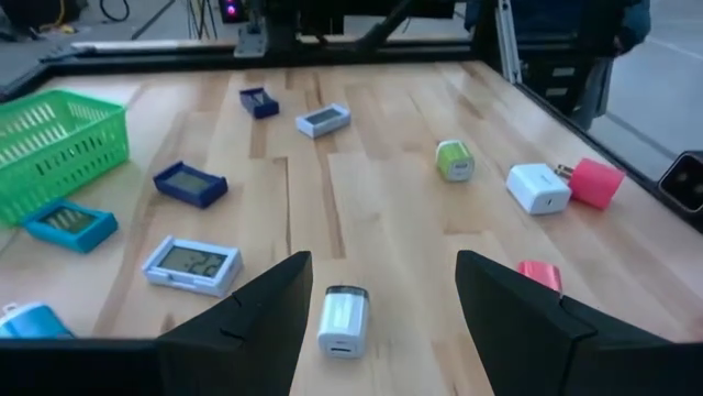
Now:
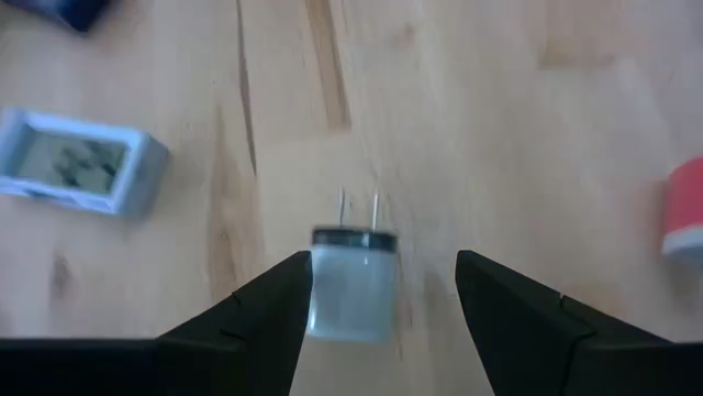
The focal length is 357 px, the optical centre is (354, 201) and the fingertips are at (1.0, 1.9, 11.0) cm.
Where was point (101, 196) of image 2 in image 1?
[208, 277]
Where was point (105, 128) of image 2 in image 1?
[216, 246]
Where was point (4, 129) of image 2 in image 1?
[163, 244]
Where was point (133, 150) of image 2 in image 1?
[230, 256]
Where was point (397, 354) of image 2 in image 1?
[370, 371]
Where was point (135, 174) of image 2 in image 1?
[228, 268]
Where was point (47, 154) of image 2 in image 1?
[180, 257]
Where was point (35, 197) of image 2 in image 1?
[168, 278]
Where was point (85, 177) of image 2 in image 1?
[199, 269]
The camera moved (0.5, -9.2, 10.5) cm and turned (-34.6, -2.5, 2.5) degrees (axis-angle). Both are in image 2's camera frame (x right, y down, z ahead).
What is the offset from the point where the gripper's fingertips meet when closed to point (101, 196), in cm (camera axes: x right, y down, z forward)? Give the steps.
Match in image 1: (208, 277)
Lens distortion: small
Corrected for the turn = (208, 277) rotated by (34.6, 2.5, -2.5) degrees = (218, 60)
Parallax in y = 60 − 196 = -136 px
Pixels from centre = 60 − 201 = -141 px
Depth = (focal length × move down − pixels from centre × move ahead) ÷ parallax = (357 × (-9.2) − (-141) × 10.5) ÷ (-136) = (-3284.4 − (-1480.5)) ÷ (-136) = -1803.9 ÷ (-136) = 13.3 cm
Right of the camera = (x − centre x) × depth ÷ focal length = (101 − 354) × 13.3 ÷ 357 = -9.4 cm
Down from the camera = (y − centre y) × depth ÷ focal length = (196 − 201) × 13.3 ÷ 357 = -0.2 cm
Offset = (right, down, depth) − fingertips = (-9.4, -0.2, 13.3) − (1.0, 1.9, 11.0) = (-10.4, -2.1, 2.3) cm
Between the fingers? no
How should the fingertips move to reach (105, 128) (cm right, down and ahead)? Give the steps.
Match in image 1: (216, 246)
Lens distortion: small
Corrected for the turn = (216, 246) rotated by (34.6, 2.5, -2.5) degrees = (217, 24)
Parallax in x = 217 − 105 = 112 px
Pixels from centre = 217 − 354 = -137 px
Depth = (focal length × move right − pixels from centre × move ahead) ÷ parallax = (357 × 0.5 − (-137) × 10.5) ÷ 112 = (178.5 − (-1438.5)) ÷ 112 = 1617 ÷ 112 = 14.4 cm
Right of the camera = (x − centre x) × depth ÷ focal length = (105 − 354) × 14.4 ÷ 357 = -10.0 cm
Down from the camera = (y − centre y) × depth ÷ focal length = (128 − 201) × 14.4 ÷ 357 = -2.9 cm
Offset = (right, down, depth) − fingertips = (-10.0, -2.9, 14.4) − (1.0, 1.9, 11.0) = (-11.0, -4.8, 3.4) cm
Between the fingers? no
